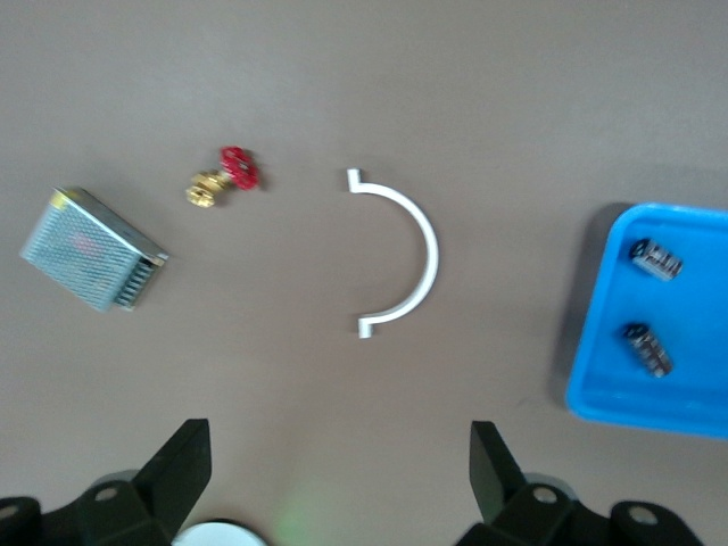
Give me the width of the red valve, please. -> roughly 49 mm
Tell me the distance between the red valve at column 236, row 162 and the white curved bracket at column 357, row 187. -> roughly 132 mm
